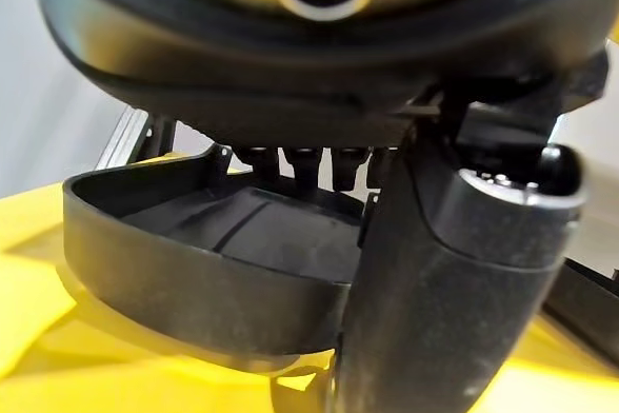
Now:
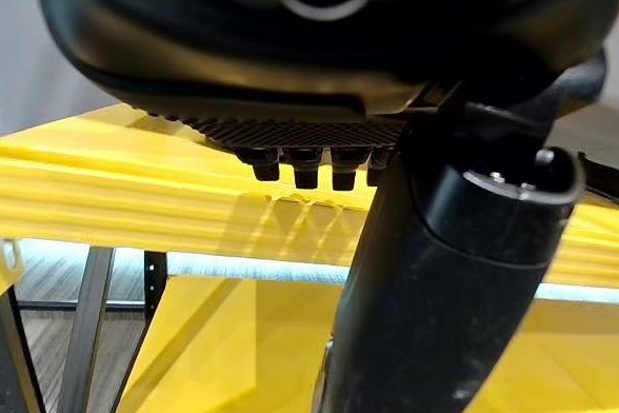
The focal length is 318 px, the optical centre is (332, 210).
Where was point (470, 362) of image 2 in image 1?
on the gripper
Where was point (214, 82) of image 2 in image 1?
on the gripper
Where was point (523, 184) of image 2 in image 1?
on the gripper
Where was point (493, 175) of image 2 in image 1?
on the gripper
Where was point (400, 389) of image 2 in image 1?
on the gripper
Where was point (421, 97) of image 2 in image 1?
on the gripper
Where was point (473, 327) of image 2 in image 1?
on the gripper
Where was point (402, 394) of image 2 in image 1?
on the gripper
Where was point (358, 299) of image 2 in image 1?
on the gripper
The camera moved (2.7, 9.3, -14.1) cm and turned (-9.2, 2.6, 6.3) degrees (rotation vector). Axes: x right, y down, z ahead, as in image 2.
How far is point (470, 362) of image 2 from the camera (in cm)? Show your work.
In image 1: it moves with the camera, so can't triangulate
Depth by eye ≈ 6.4 cm
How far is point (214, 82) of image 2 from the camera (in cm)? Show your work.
In image 1: it moves with the camera, so can't triangulate
Depth by eye ≈ 5.2 cm
